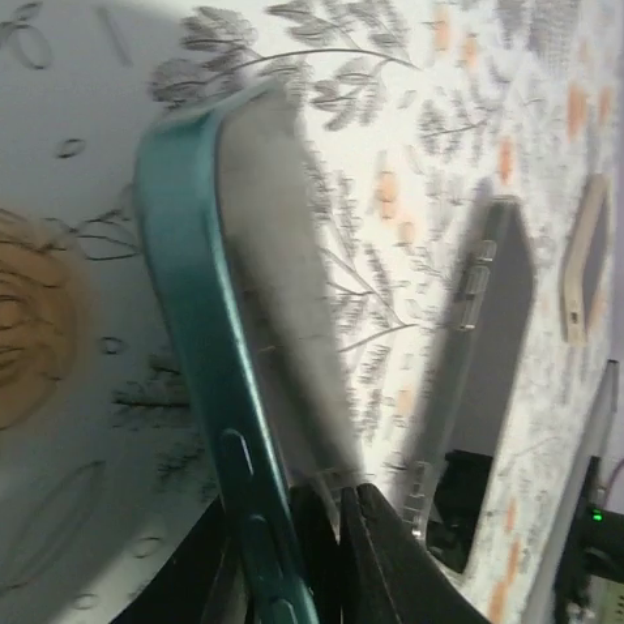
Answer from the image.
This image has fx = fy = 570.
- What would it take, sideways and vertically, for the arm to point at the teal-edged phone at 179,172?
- Left by 1.4 centimeters; up by 5.8 centimeters
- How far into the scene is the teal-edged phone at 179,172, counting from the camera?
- 6.3 centimeters
